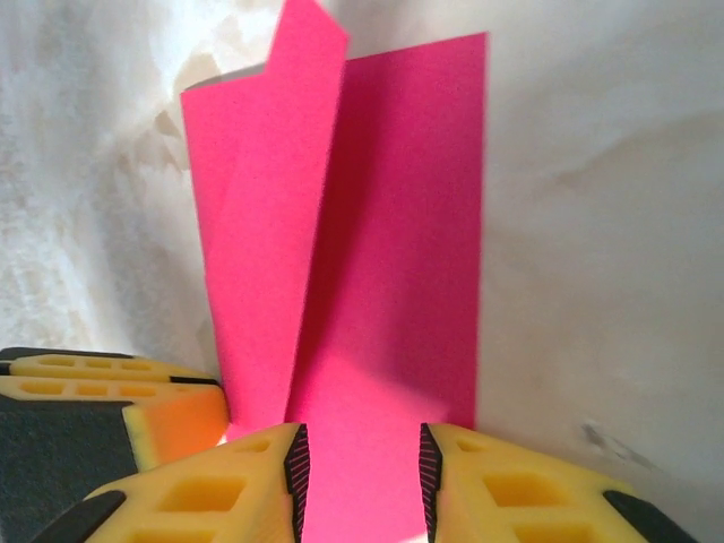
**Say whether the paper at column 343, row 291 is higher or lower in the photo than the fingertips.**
higher

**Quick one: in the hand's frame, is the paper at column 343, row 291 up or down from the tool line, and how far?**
up 2.3 centimetres

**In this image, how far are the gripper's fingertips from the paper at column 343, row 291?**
3.5 centimetres

